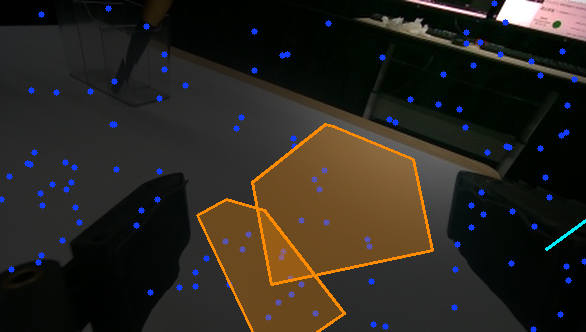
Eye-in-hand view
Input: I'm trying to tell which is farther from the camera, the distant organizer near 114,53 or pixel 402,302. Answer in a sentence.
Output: That's the distant organizer near 114,53.
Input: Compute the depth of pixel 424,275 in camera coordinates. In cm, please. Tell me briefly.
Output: Roughly 22.4 centimetres from the viewpoint.
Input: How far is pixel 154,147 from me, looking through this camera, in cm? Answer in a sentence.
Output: It's roughly 29.4 centimetres from the lens.
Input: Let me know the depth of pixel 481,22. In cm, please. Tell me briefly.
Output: Looks like 135.2 centimetres.
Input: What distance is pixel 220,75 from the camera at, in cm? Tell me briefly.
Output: Depth: 51.9 centimetres.
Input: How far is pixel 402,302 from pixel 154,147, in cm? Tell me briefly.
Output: Roughly 25.4 centimetres.
